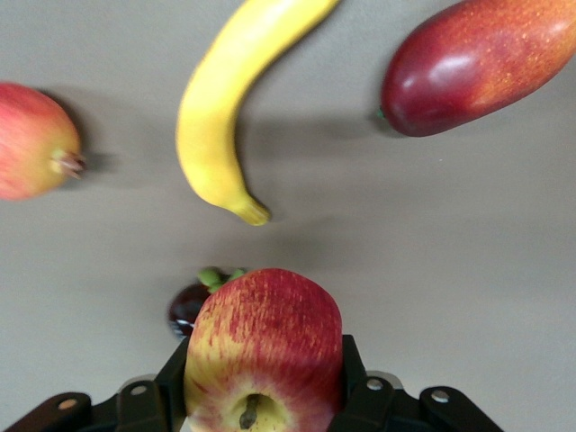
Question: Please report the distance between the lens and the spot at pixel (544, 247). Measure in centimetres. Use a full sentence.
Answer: The spot at pixel (544, 247) has a depth from the camera of 28.6cm.

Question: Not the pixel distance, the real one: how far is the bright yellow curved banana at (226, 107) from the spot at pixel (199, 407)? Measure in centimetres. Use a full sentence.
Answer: The straight-line distance between the bright yellow curved banana at (226, 107) and the spot at pixel (199, 407) is 16.9cm.

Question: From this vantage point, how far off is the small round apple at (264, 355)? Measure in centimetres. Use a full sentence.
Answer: The distance between the camera and the small round apple at (264, 355) comes out to 11.9cm.

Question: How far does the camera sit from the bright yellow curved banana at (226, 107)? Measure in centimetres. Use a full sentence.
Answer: The camera depth at the bright yellow curved banana at (226, 107) is 22.1cm.

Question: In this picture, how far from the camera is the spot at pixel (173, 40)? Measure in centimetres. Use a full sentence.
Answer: The distance between the camera and the spot at pixel (173, 40) comes out to 23.6cm.

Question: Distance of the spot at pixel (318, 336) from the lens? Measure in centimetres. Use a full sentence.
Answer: The distance between the lens and the spot at pixel (318, 336) is 12.8cm.

